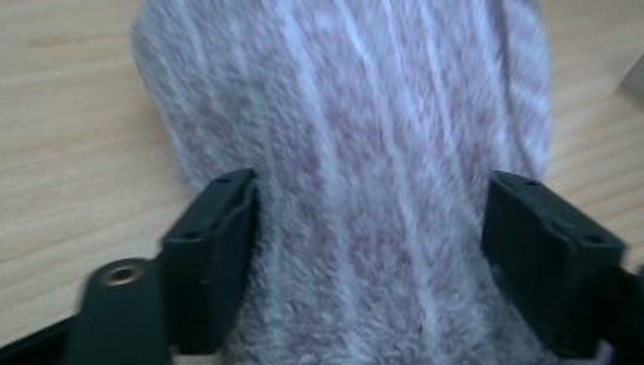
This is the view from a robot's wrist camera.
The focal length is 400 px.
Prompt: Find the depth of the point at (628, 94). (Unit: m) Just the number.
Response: 0.161

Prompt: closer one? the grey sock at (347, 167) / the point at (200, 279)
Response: point at (200, 279)

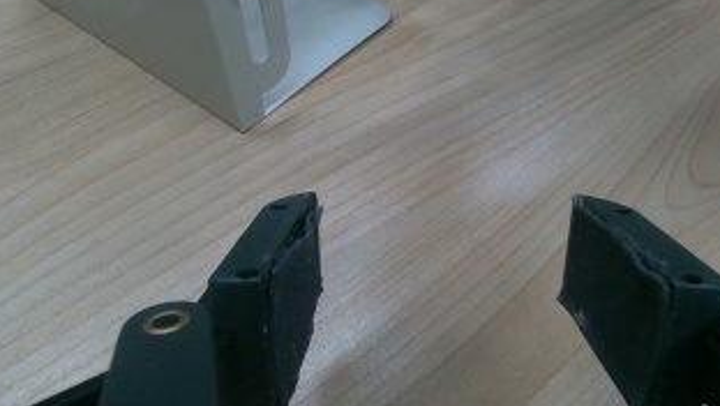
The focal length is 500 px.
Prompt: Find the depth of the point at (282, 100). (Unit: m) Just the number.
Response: 0.177

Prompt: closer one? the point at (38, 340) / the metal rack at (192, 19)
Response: point at (38, 340)

